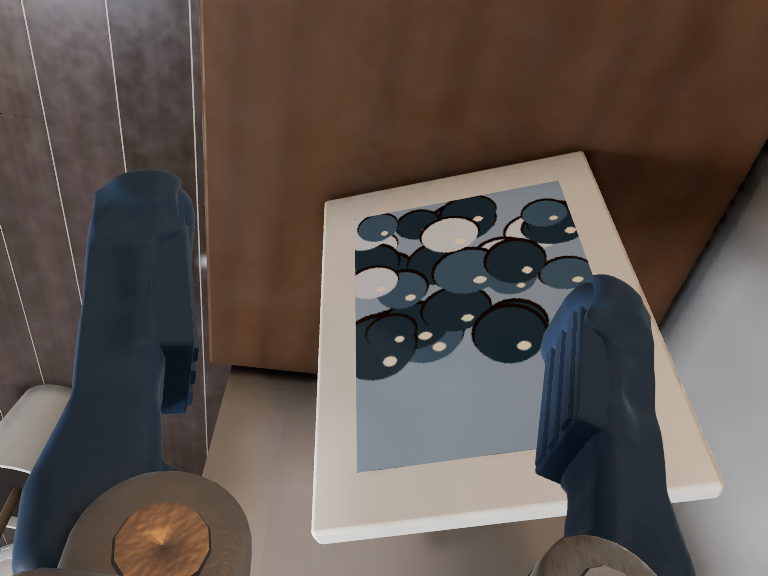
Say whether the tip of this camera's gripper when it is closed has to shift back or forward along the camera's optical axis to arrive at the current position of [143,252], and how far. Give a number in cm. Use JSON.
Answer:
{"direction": "back", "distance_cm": 2.8}

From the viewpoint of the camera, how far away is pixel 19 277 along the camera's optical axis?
1.516 metres

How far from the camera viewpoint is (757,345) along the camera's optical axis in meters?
0.461

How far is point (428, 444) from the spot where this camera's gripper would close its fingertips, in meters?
0.222

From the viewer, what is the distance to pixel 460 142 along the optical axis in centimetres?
45.4

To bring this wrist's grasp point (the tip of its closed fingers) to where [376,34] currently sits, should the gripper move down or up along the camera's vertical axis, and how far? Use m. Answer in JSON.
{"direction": "up", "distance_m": 0.164}

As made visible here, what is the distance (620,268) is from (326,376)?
0.626ft

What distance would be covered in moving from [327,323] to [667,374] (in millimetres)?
202

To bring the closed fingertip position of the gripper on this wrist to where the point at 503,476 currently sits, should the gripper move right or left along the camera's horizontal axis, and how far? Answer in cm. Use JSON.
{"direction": "right", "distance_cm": 6.0}

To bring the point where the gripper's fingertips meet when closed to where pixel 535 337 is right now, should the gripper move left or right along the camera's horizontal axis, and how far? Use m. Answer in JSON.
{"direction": "right", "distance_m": 0.088}

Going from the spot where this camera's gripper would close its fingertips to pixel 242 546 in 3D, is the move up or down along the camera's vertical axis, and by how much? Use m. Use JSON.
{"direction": "down", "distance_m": 0.031}

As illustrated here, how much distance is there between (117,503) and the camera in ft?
0.207

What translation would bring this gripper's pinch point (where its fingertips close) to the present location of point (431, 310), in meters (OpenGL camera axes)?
(0.030, -0.018, -0.262)

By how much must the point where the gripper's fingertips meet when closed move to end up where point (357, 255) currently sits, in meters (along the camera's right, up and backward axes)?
(-0.018, 0.019, -0.309)

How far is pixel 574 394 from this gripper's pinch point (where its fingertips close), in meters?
0.045

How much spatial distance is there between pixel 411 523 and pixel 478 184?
0.251m

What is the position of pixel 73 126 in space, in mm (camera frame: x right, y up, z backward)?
(-644, 335, -1271)

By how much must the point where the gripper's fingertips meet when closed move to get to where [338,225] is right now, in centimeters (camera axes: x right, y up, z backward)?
(-3.4, 4.3, -33.4)

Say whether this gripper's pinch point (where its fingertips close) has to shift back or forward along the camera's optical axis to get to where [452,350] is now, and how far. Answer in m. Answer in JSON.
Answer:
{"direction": "forward", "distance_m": 0.239}

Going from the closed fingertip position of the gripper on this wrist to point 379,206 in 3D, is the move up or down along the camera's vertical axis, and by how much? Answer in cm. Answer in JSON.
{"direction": "up", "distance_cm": 5.7}
